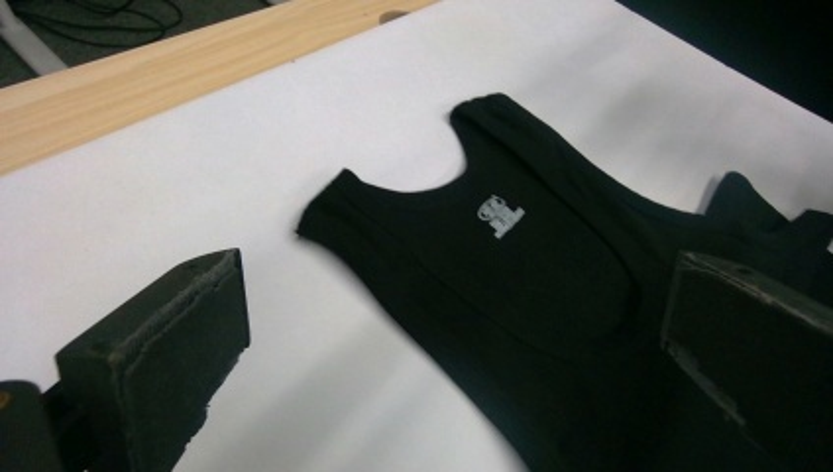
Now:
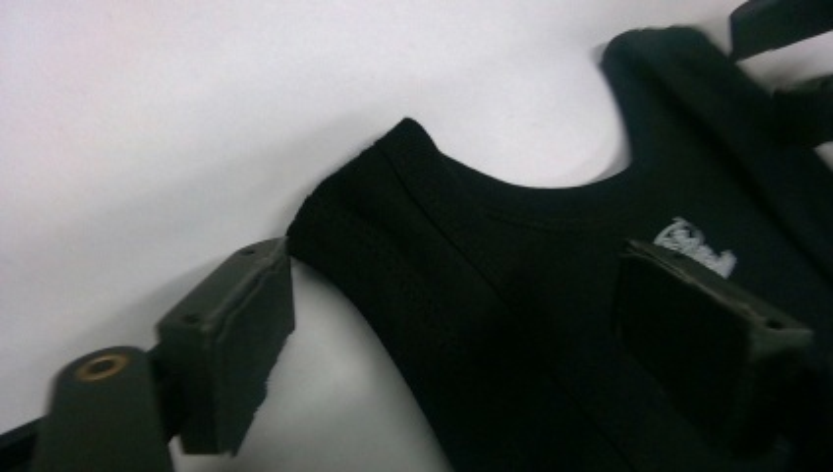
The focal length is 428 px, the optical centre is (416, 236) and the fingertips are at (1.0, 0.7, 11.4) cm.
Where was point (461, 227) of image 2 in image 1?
[378, 214]
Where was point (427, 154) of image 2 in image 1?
[357, 184]
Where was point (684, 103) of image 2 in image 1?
[495, 134]
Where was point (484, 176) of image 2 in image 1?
[387, 190]
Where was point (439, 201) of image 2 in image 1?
[366, 203]
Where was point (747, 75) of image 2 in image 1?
[532, 114]
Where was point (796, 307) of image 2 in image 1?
[559, 229]
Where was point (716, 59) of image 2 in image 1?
[512, 108]
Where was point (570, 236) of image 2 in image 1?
[435, 211]
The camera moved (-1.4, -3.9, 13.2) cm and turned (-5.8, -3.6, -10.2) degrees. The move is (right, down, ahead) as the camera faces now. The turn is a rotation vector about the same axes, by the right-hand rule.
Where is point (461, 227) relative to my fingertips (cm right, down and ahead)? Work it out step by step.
Match in image 1: (378, 214)
Lens distortion: small
With the camera's turn undone = (378, 214) rotated by (5.8, 3.6, 10.2) degrees = (413, 166)
Parallax in y = 166 - 227 = -61 px
Pixels from centre = 166 - 236 = -70 px
Depth = (focal length * move down - pixels from centre * move ahead) / parallax = (428 * (-3.9) - (-70) * 13.2) / (-61) = (-1669.2 - (-924)) / (-61) = -745.2 / (-61) = 12.2 cm
Right of the camera = (x - centre x) * depth / focal length = (461 - 416) * 12.2 / 428 = 1.3 cm
Down from the camera = (y - centre y) * depth / focal length = (227 - 236) * 12.2 / 428 = -0.3 cm
Offset = (right, down, depth) - fingertips = (1.3, -0.3, 12.2) - (1.0, 0.7, 11.4) = (0.3, -1.0, 0.8) cm
Would the fingertips close on that exact spot? maybe
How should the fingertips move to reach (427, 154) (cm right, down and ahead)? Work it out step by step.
Match in image 1: (357, 184)
Lens distortion: small
With the camera's turn undone = (357, 184) rotated by (5.8, 3.6, 10.2) degrees = (397, 133)
Parallax in x = 397 - 427 = -30 px
Pixels from centre = 397 - 416 = -19 px
Depth = (focal length * move right - pixels from centre * move ahead) / parallax = (428 * (-1.4) - (-19) * 13.2) / (-30) = (-599.2 - (-250.8)) / (-30) = -348.4 / (-30) = 11.6 cm
Right of the camera = (x - centre x) * depth / focal length = (427 - 416) * 11.6 / 428 = 0.3 cm
Down from the camera = (y - centre y) * depth / focal length = (154 - 236) * 11.6 / 428 = -2.2 cm
Offset = (right, down, depth) - fingertips = (0.3, -2.2, 11.6) - (1.0, 0.7, 11.4) = (-0.7, -2.9, 0.2) cm
Would the fingertips close on that exact spot? no
